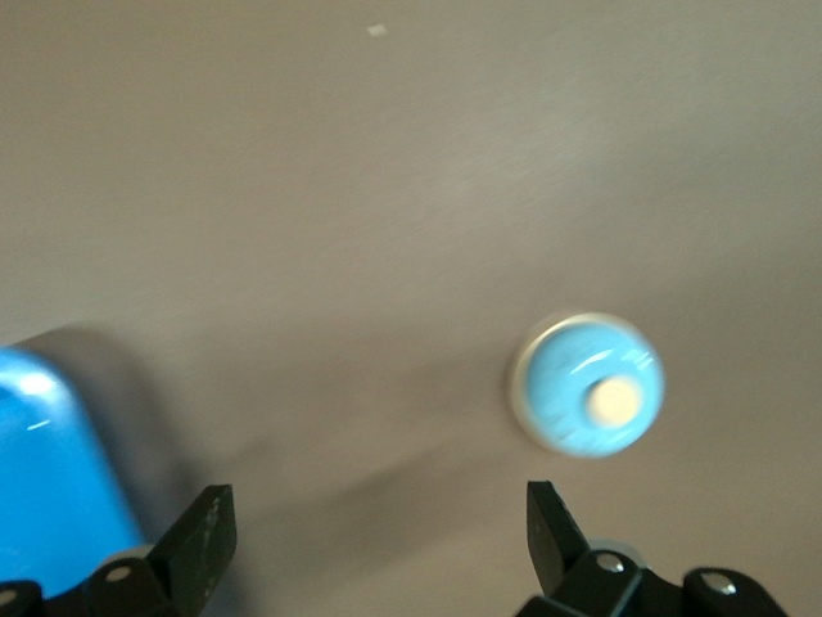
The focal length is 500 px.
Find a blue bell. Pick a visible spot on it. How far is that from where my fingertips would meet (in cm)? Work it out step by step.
Where the fingertips would meet: pixel (381, 491), depth ≈ 16.4 cm
Blue bell: pixel (590, 383), depth ≈ 20.4 cm
Ahead = object depth - fingertip depth = 20.4 - 16.4 = 4.0 cm
Right of the fingertips ≈ 8.3 cm
Down from the fingertips ≈ -3.0 cm
Straight-line distance = sqrt(ahead^2 + right^2 + down^2) = sqrt(4.0^2 + 8.3^2 + (-3.0)^2) = 9.7 cm
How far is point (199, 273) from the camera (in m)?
0.228
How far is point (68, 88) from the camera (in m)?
0.220
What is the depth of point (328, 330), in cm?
23.3
